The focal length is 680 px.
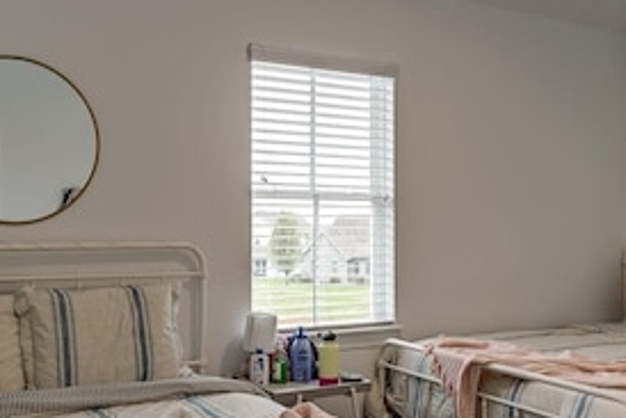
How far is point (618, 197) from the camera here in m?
4.52

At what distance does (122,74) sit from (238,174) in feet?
2.26

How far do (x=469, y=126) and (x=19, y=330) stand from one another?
103 inches

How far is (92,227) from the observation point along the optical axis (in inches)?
113

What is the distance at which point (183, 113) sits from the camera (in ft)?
10.1

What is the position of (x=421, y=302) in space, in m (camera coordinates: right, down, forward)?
(0.58, 0.51, 3.69)

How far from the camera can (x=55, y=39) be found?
282 cm

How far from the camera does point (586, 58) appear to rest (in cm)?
442

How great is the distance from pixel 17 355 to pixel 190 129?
1243 mm

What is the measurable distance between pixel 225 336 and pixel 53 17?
5.15 ft

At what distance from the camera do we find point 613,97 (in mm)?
4540

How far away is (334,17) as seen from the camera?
3.51 meters

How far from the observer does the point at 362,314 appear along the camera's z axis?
356 centimetres

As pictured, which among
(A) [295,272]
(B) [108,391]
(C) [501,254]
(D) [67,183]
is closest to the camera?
(B) [108,391]

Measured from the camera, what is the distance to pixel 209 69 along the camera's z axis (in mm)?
3152

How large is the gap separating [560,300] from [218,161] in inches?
93.0

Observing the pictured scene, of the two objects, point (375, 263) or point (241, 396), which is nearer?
point (241, 396)

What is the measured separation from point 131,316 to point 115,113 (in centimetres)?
91

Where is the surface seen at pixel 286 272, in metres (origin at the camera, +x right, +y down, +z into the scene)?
(-0.13, 0.32, 3.35)

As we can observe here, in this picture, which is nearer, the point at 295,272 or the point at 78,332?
the point at 78,332

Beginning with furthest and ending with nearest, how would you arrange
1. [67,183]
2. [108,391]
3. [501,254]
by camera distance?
1. [501,254]
2. [67,183]
3. [108,391]

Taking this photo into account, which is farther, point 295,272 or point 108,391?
point 295,272

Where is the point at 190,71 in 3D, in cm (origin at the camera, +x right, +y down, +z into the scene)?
(-56, -62, 311)
